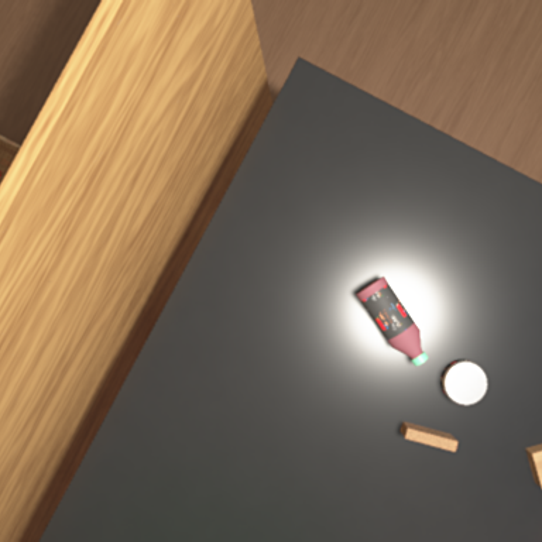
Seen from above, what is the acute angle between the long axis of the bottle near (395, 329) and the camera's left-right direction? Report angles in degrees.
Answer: About 56°
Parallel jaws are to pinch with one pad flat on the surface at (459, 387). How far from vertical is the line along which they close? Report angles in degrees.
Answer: About 0°
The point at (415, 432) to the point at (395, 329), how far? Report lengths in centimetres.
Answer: About 19cm
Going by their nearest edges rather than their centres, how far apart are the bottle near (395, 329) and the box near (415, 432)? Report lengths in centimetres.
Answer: About 11cm
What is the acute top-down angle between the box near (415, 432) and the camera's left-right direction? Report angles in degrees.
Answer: About 15°
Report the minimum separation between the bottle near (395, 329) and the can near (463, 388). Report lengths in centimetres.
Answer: About 5cm
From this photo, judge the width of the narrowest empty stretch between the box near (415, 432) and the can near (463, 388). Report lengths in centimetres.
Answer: About 6cm
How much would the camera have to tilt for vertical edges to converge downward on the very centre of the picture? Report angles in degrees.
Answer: About 5°
